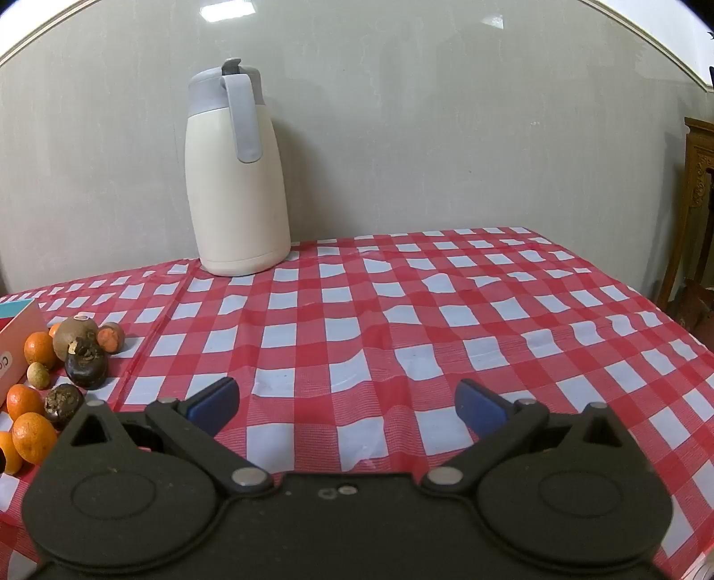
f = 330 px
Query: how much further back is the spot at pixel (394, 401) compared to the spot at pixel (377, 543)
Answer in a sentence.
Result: I'd say 161 mm.
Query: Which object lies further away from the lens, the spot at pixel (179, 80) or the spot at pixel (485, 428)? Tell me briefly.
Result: Probably the spot at pixel (179, 80).
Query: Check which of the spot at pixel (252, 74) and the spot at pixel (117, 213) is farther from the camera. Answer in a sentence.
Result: I'd go with the spot at pixel (117, 213).
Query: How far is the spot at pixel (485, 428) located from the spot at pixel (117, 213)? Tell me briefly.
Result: ~606 mm
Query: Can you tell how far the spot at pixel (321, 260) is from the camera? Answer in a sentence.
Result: I'd estimate 427 mm.
